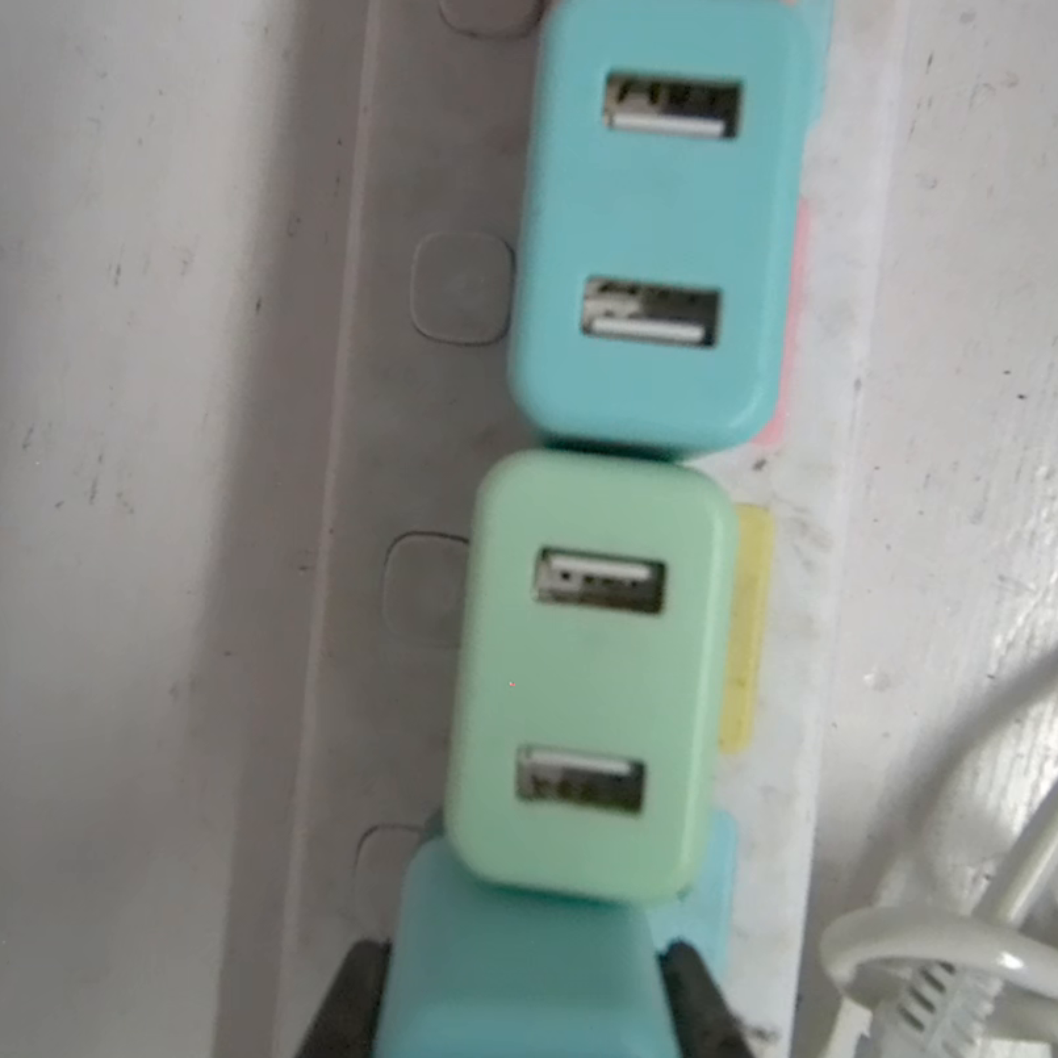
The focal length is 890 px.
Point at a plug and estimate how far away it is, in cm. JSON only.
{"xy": [599, 584], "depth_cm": 8.7}
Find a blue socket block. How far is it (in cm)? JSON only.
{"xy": [678, 70], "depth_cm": 8.2}
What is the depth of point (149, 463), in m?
0.166
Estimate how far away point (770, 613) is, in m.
0.128
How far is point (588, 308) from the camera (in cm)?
8.9
